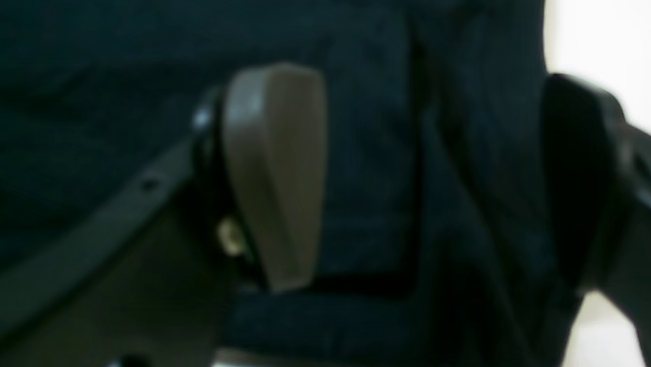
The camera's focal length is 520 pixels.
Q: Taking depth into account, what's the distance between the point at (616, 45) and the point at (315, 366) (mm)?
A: 158mm
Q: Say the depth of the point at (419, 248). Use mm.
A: 167mm
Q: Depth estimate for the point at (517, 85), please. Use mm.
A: 180mm
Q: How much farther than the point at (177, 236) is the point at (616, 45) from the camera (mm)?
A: 96mm
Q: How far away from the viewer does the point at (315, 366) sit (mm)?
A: 166mm
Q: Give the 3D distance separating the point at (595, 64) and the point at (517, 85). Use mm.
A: 32mm
